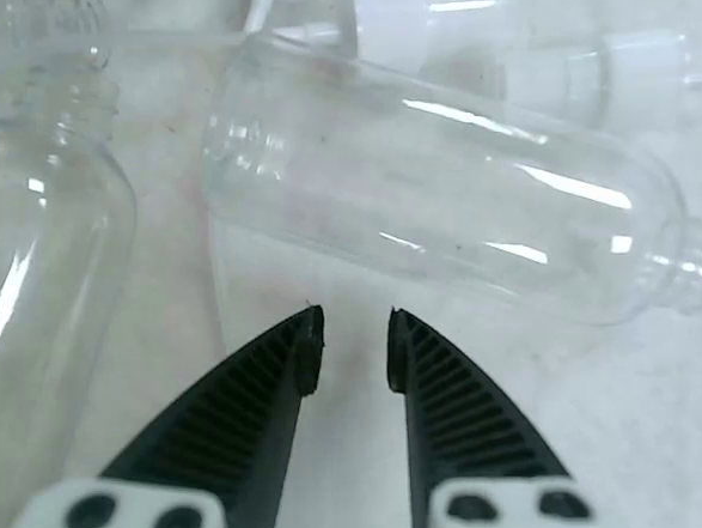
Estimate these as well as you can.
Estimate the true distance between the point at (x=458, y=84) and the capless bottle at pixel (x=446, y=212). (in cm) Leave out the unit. 4.3
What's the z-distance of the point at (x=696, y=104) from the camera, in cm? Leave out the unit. 18.0
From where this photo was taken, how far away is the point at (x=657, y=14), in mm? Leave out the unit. 180
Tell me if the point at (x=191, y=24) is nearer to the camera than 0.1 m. no
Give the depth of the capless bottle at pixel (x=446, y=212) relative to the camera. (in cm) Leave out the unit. 17.6
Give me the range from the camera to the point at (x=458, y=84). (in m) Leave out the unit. 0.180
